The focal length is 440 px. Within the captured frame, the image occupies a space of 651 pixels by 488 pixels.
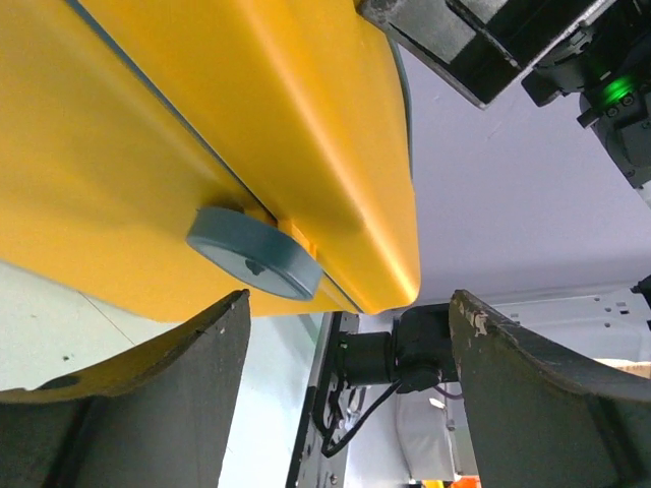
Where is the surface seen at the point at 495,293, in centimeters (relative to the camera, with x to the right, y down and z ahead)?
(34.1, 9.9, 85.4)

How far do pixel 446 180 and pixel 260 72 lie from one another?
0.662m

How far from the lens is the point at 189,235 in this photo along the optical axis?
5.09 inches

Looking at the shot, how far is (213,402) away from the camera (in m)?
0.109

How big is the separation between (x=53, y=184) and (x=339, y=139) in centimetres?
8.2

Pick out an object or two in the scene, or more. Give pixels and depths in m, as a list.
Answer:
- kit [123, 132]: 0.107 m

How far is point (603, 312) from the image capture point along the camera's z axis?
42.5cm

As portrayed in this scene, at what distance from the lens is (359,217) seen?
13.6 cm

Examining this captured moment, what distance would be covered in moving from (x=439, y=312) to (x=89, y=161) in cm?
43.9

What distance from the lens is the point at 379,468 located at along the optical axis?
26.10 inches

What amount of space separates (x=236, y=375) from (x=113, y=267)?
0.269ft

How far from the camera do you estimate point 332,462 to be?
1.549 ft

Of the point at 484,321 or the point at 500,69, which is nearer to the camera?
the point at 484,321

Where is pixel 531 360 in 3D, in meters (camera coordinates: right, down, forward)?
(0.040, 0.023, 0.082)

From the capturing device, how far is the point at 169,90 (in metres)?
0.094

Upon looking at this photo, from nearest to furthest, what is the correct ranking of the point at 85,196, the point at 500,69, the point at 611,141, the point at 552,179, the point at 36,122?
the point at 36,122
the point at 85,196
the point at 500,69
the point at 611,141
the point at 552,179

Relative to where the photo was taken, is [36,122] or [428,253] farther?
[428,253]

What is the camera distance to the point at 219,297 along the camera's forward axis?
0.213 meters
